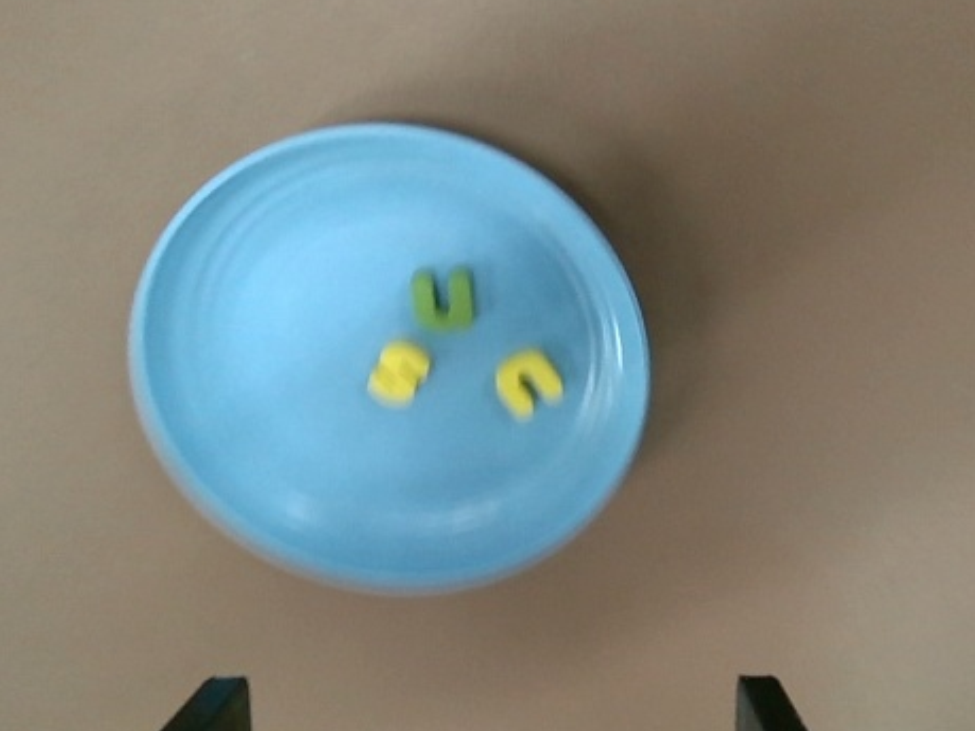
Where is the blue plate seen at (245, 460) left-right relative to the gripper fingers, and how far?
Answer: Left by 11.6 centimeters
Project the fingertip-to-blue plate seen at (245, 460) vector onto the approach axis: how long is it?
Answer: 18.0 centimeters
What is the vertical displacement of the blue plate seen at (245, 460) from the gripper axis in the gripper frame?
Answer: Up by 1.5 centimeters
